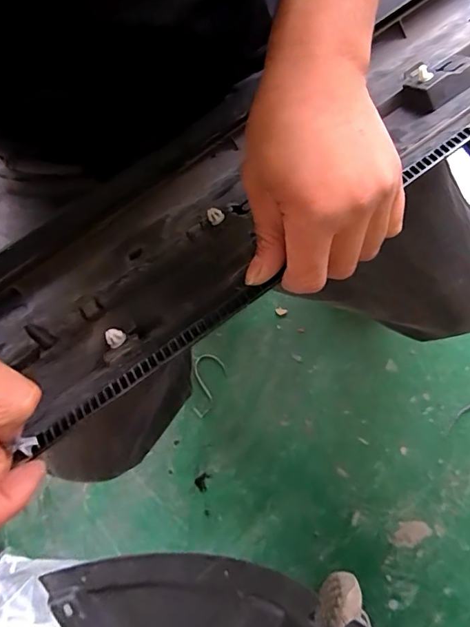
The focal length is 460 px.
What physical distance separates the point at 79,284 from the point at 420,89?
0.326m

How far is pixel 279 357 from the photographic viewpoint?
1.039m

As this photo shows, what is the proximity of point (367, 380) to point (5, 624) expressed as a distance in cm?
78.0

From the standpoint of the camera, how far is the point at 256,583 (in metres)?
0.804

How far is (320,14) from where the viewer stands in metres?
0.221

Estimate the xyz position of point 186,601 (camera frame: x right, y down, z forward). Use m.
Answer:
(-0.063, 0.437, 0.881)

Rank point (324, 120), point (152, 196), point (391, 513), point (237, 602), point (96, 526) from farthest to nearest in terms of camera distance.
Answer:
point (96, 526) → point (391, 513) → point (237, 602) → point (152, 196) → point (324, 120)

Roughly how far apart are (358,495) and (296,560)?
172 mm

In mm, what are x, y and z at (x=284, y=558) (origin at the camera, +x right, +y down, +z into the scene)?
(115, 458, 1039)

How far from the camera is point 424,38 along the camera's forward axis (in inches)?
14.47

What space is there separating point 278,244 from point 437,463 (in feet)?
2.930

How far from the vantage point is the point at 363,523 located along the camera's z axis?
102.4 cm

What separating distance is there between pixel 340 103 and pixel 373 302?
0.278m

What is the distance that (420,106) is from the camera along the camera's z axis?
0.328 m

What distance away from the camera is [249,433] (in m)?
1.053

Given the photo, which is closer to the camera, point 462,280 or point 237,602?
point 462,280

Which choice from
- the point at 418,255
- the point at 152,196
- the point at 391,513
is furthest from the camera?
the point at 391,513

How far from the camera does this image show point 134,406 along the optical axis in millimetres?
580

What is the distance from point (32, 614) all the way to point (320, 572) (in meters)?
0.521

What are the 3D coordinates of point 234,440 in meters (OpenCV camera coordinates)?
(0.013, 0.242, 1.058)

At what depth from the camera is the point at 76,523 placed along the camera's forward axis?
112.4 centimetres

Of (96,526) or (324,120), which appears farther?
(96,526)
